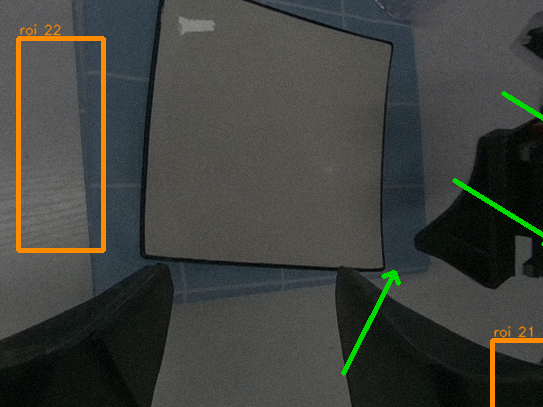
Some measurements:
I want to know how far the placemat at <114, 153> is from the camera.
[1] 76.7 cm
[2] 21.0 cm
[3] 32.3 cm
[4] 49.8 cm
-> 3
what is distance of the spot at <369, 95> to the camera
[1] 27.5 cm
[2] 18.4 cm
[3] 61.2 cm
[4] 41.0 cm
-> 4
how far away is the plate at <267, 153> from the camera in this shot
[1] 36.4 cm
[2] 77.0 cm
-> 1
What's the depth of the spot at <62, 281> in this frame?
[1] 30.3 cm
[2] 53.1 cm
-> 1
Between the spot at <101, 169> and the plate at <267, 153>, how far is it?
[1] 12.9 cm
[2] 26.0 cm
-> 1
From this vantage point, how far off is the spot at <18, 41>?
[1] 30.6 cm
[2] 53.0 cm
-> 1
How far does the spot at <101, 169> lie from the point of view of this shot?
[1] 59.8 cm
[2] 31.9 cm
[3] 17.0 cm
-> 2
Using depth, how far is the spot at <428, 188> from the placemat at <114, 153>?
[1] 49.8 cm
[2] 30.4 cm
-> 2
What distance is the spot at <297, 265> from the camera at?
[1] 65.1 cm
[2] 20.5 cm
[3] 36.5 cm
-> 3
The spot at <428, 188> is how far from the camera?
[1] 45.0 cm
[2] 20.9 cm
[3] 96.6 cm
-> 1
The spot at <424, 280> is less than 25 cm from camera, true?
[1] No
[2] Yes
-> 1
